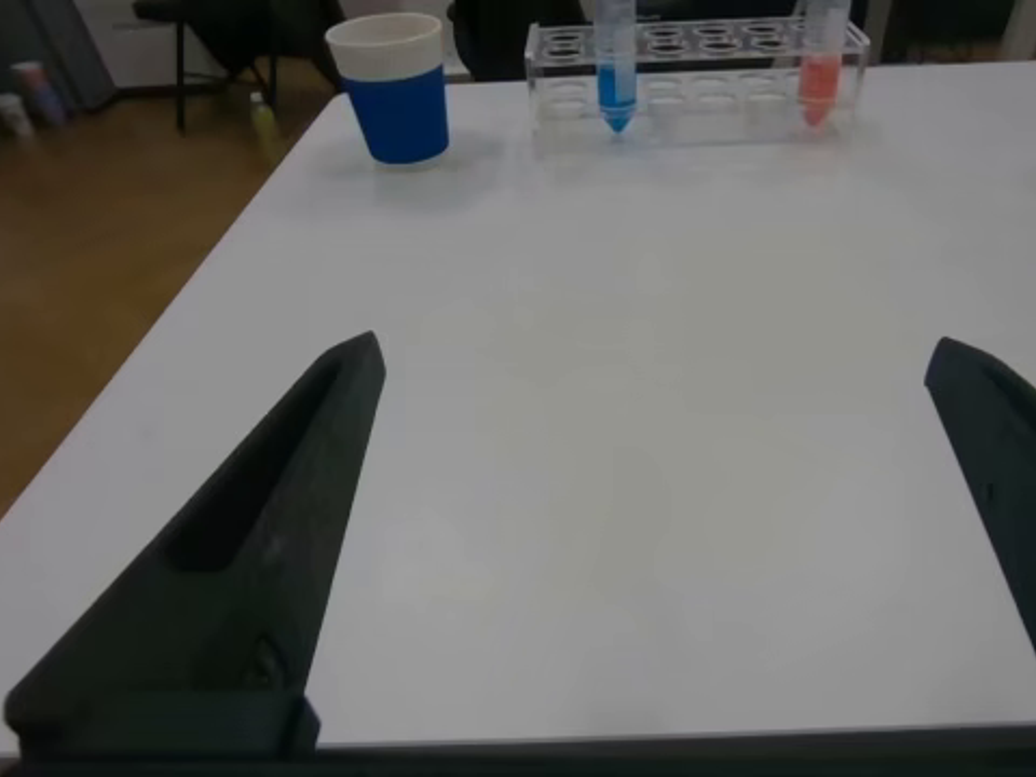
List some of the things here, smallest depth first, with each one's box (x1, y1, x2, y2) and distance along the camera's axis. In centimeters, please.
blue and white paper cup: [326, 13, 449, 164], 45.0 cm
tube with blue liquid: [594, 0, 637, 134], 46.2 cm
tube with red liquid: [799, 0, 853, 127], 47.1 cm
clear plastic tube rack: [527, 17, 870, 151], 59.2 cm
small plastic bottle: [250, 91, 285, 166], 213.0 cm
small plastic bottle: [11, 60, 67, 127], 243.0 cm

